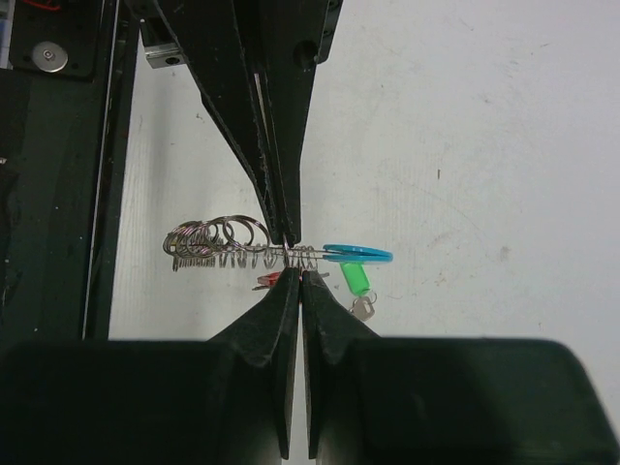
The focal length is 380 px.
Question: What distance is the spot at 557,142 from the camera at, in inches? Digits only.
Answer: 19.9

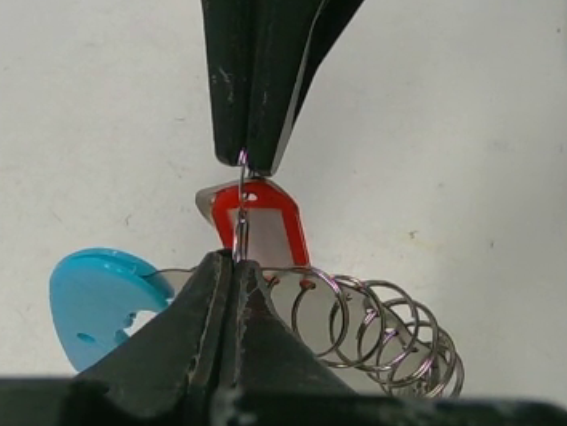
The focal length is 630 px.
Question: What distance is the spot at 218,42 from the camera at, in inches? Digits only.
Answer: 4.9

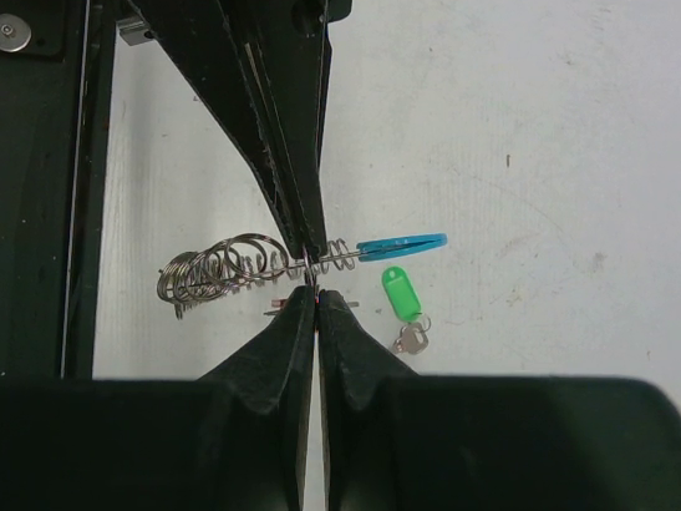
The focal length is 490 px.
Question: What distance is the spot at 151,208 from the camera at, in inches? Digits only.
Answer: 14.8

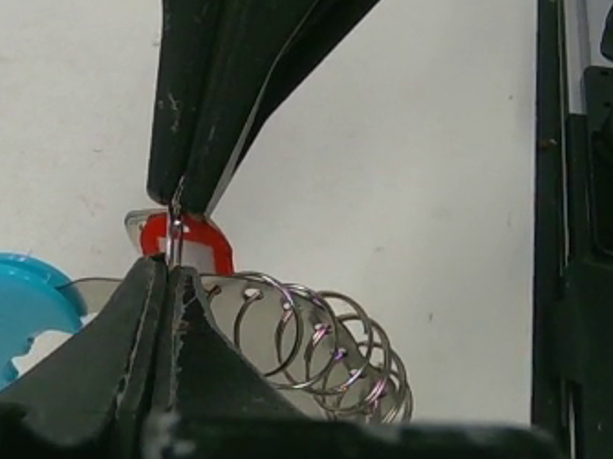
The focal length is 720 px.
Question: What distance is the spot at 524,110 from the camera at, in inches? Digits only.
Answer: 22.7

